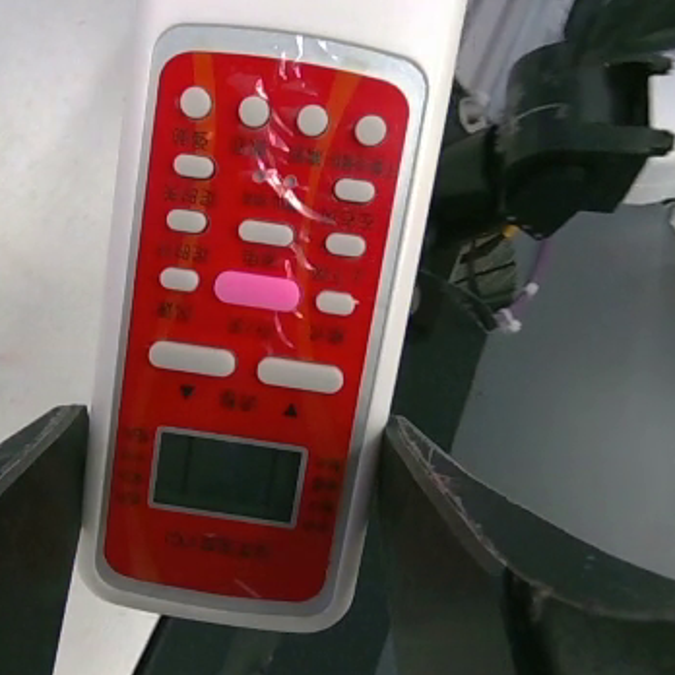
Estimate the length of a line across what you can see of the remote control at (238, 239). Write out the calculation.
Actual size ~ 5.1 cm
Endpoints: (114, 222), (415, 265)
Size in pixels = sqrt((415 - 114)**2 + (265 - 222)**2) = 304 px
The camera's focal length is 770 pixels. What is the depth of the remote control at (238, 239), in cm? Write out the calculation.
Depth = focal length * actual size / size in pixels = 770 * 5.1 / 304 = 12.9 cm
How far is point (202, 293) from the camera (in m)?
0.13
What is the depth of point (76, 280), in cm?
34.8
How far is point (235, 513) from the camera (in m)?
0.14
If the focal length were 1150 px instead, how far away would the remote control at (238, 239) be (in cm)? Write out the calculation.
Depth = focal length * actual size / size in pixels = 1150 * 5.1 / 304 = 19.3 cm
